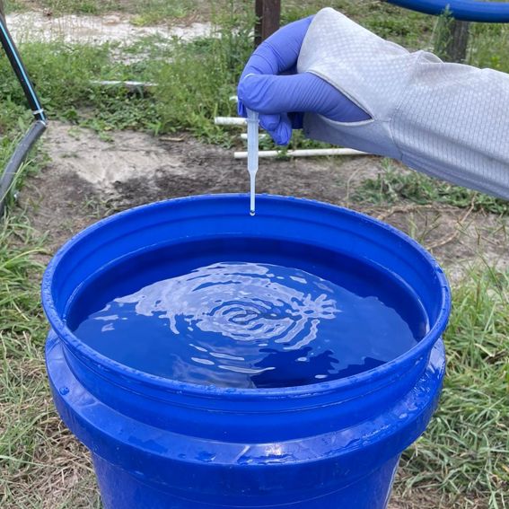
Prompt: Could you work out the distance between the dropper tube at x=252, y=154 and the white pvc pipe at x=303, y=152?
Response: 78.7 centimeters

Prompt: I'm about to grab the blue plastic bucket. How wide is it?
Response: 29.4 centimeters

Prompt: Does the purple latex glove have a width larger than 7 centimeters?
Response: yes

Prompt: Which object lies further away from the lens, the white pvc pipe at x=303, y=152 or the bucket lip?
Response: the white pvc pipe

